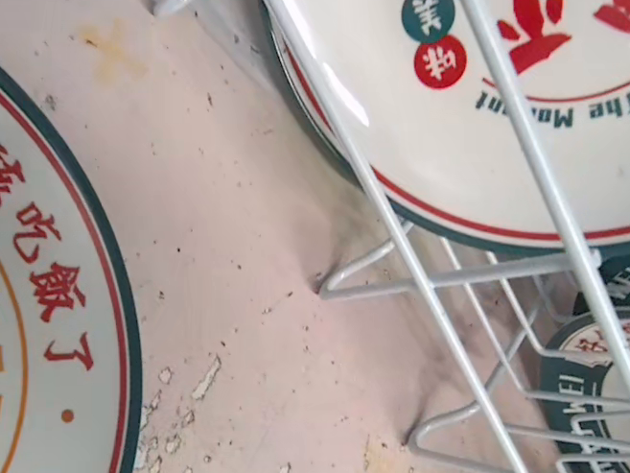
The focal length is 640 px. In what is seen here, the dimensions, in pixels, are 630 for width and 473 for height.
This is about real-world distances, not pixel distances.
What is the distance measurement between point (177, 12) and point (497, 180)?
0.131 metres

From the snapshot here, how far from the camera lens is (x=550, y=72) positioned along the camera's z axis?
0.239m

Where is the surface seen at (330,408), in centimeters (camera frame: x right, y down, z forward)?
(0.5, 6.5, 25.0)

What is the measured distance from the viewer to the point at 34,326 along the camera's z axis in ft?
0.573

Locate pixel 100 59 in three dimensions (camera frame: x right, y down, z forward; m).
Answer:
(-0.072, -0.053, 0.214)

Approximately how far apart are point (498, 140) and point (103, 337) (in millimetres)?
160

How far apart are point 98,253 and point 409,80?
0.133m

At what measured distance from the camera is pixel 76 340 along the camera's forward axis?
0.584ft

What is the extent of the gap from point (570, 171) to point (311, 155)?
0.097 meters

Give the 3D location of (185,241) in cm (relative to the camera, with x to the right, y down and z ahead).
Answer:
(-4.6, 0.3, 22.1)

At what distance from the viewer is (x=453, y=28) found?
24.4 centimetres

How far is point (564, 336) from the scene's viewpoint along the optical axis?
0.306 metres

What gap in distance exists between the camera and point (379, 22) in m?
0.248

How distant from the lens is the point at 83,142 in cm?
20.4

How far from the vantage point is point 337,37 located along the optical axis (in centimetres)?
24.7

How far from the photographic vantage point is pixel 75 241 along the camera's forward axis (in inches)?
7.14
